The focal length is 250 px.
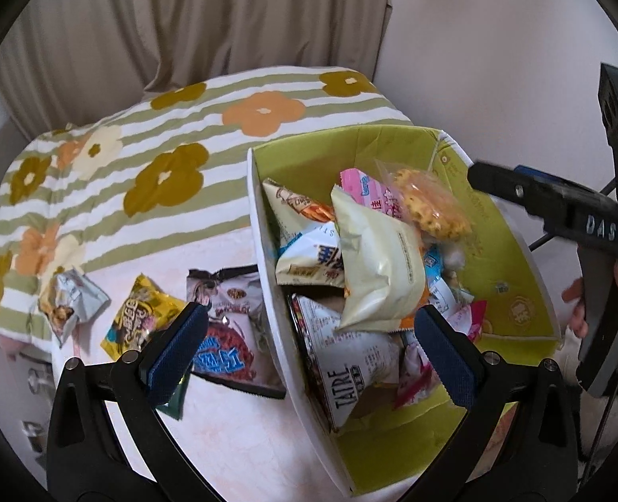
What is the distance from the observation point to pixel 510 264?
0.649ft

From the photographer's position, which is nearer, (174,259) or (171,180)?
(174,259)

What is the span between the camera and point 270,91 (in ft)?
2.695

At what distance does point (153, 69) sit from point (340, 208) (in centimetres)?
120.2

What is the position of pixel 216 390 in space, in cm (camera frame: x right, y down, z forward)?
(-10.8, 16.5, 23.8)

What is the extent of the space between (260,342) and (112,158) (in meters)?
0.922

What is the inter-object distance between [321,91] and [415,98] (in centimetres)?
40.9

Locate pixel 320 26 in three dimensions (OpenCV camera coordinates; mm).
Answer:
(49, -1060, 792)

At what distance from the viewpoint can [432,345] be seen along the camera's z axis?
0.287 ft

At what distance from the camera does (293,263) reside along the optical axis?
204mm

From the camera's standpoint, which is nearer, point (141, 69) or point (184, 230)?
point (184, 230)

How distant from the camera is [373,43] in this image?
849 millimetres

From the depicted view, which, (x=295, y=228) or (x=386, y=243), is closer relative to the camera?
(x=386, y=243)

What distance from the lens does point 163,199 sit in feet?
1.913

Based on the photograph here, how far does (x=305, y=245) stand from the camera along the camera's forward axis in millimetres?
214

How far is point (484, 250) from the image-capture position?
23.2 centimetres

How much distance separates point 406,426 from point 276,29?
4.490 ft
